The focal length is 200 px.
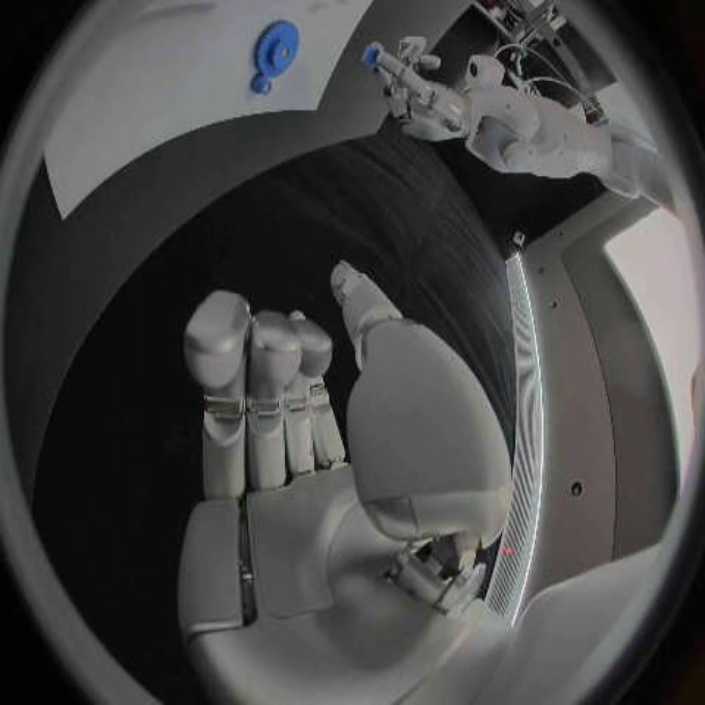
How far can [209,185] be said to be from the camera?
0.651 ft

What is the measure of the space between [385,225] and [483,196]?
249.4 cm

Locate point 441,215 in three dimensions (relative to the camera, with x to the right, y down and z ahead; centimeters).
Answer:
(75.1, -87.5, 134.2)

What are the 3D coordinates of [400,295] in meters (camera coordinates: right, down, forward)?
(0.234, -0.198, 0.847)

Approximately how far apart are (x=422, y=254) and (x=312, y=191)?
655 mm

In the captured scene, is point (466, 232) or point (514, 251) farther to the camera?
point (514, 251)

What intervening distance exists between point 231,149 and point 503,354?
1.956 m

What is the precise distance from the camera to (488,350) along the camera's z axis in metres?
1.245

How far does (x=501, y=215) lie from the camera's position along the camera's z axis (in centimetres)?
216.1

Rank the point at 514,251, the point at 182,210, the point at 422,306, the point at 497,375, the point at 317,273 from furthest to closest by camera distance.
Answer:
1. the point at 514,251
2. the point at 497,375
3. the point at 422,306
4. the point at 317,273
5. the point at 182,210

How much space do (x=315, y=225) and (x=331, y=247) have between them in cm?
9.4

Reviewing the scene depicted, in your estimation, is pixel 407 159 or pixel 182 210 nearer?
pixel 182 210

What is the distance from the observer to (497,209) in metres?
2.143

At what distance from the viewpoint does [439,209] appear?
4.459 feet

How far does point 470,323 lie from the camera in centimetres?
116.6

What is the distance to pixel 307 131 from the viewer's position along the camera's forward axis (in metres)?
0.290

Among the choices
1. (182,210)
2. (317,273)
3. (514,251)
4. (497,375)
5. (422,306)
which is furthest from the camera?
(514,251)

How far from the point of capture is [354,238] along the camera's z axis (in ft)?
2.576

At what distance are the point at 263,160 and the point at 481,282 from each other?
1.774m

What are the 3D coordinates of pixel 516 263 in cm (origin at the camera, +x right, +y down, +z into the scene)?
(257.6, -108.0, 226.8)

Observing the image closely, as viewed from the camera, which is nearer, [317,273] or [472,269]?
[317,273]

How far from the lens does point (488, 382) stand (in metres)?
1.150

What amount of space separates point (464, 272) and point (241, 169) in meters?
1.519
